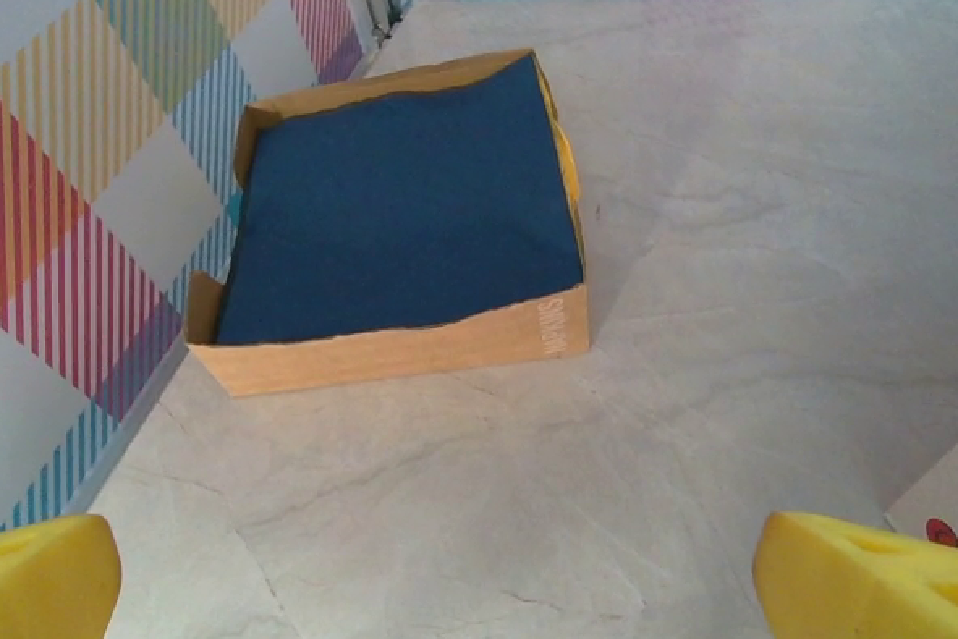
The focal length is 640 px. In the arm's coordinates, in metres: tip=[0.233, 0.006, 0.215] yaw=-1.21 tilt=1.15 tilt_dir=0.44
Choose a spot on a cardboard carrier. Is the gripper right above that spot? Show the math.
Cardboard carrier: pixel (410, 240)
Going straight down, the gripper lands: below the picture
Error right in the picture ~ -0.039 m
Error up in the picture ~ 0.231 m
Picture right, in the arm's axes = (cos(yaw), sin(yaw)) = (cos(-1.21), sin(-1.21)) = (0.353, -0.936)
Picture up, in the arm's axes = (-sin(yaw), cos(yaw)) = (0.936, 0.353)
Move = error right * picture right + error up * picture up = -0.039 * (0.353, -0.936) + 0.231 * (0.936, 0.353) = (0.202, 0.118) m
New position = tip + move = (0.233, 0.006) + (0.202, 0.118) = (0.435, 0.124) m
Length of the move = sqrt(0.202**2 + 0.118**2) = 0.234 m
Lined up (within 0.02 m)? 0.234 >= 0.02, so no
